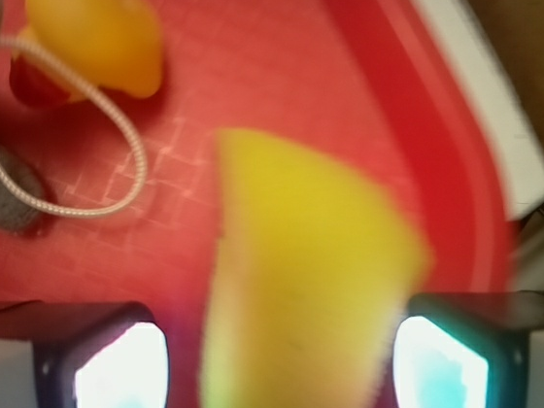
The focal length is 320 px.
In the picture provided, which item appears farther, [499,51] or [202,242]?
[499,51]

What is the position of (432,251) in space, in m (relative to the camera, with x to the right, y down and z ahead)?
(0.046, 0.013, 0.090)

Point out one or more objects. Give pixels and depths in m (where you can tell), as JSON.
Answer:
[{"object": "yellow tag", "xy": [94, 30], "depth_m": 0.057}, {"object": "sponge", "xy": [304, 300]}]

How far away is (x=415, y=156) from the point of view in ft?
0.306

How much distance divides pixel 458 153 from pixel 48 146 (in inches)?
4.03

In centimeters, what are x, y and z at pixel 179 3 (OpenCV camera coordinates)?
(-2.6, -5.6, 8.6)

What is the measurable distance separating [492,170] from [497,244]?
0.78 inches

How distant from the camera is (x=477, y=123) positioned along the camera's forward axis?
0.085 metres

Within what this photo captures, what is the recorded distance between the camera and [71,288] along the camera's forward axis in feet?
0.226

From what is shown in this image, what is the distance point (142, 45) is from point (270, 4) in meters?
0.048

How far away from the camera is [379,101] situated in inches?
3.80

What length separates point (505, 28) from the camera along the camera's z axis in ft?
0.376

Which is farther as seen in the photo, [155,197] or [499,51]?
[499,51]

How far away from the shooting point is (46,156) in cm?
7.1

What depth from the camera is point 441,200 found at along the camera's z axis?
0.293 ft

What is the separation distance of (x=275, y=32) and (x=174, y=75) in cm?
3.3

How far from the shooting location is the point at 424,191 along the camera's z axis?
9.3 centimetres

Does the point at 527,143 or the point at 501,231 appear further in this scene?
the point at 527,143
